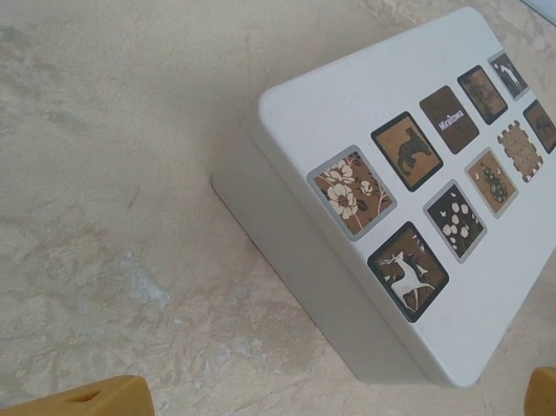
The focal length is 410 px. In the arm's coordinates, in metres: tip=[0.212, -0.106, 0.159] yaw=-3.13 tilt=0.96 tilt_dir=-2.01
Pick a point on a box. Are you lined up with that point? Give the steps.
Box: at (315, 107)
Where the gripper would land if lowered straight down: (185, 394)
Gap right in the image ≈ 0.026 m
Gap up in the image ≈ 0.134 m
Image right, in the arm's axes = (cos(yaw), sin(yaw)) = (cos(-3.13), sin(-3.13)) = (-1.000, -0.012)
Image up, in the arm's axes = (-sin(yaw), cos(yaw)) = (0.012, -1.000)
Move = gap right · image right + gap up · image up = 0.026 · (-1.000, -0.012) + 0.134 · (0.012, -1.000) = (-0.024, -0.134) m
Target = tip + move = (0.212, -0.106) + (-0.024, -0.134) = (0.188, -0.240) m
Length of the move = √((-0.024)² + (-0.134)²) = 0.136 m
Lined up (within 0.02 m)? 0.136 ≥ 0.02, so no
